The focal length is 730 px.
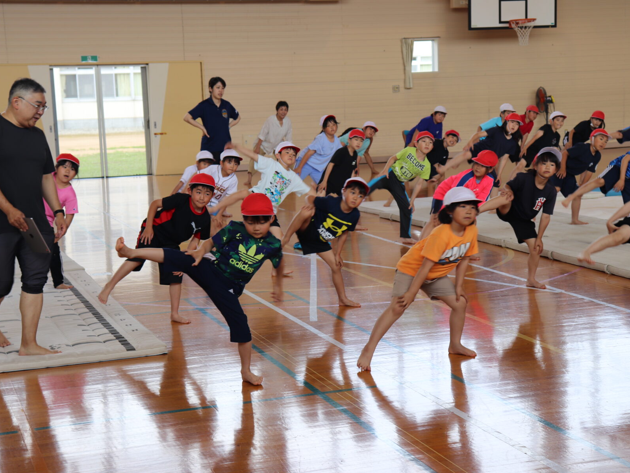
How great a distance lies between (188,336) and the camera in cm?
600

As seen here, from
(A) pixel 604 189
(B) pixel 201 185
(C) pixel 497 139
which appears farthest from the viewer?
(C) pixel 497 139

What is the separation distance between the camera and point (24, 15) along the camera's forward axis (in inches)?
719

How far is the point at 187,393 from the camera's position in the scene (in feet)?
15.5

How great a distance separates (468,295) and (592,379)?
249 centimetres

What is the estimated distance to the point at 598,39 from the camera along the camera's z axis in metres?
22.8

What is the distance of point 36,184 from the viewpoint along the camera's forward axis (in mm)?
5193

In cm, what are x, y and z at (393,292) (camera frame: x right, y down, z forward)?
(55, 39, 513)

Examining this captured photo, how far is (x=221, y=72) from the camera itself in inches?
783

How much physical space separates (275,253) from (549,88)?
1972cm

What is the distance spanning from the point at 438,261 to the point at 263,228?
121cm

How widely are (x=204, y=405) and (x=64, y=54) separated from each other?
16.3m

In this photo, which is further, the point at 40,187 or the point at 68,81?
the point at 68,81

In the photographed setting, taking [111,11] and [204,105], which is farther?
[111,11]

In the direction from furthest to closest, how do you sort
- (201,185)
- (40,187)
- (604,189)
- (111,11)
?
(111,11)
(604,189)
(201,185)
(40,187)

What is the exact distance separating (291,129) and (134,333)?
11.9m

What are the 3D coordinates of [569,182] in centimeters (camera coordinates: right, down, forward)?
(393, -83, 1122)

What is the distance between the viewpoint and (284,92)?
20497 mm

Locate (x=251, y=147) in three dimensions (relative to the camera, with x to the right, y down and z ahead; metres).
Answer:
(-1.77, -2.47, 20.23)

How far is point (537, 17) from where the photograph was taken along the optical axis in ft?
69.7

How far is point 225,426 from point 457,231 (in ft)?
6.50

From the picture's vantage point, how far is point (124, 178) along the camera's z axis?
63.6 ft

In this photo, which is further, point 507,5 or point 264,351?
point 507,5
